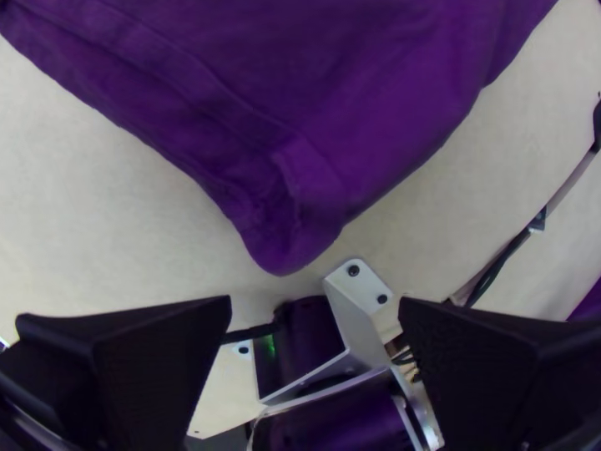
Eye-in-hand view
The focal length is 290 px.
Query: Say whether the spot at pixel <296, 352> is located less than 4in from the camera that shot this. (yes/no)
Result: No
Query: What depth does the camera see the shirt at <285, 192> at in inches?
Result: 5.0in, roughly.
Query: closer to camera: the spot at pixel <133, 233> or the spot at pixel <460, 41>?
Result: The spot at pixel <460, 41> is closest.
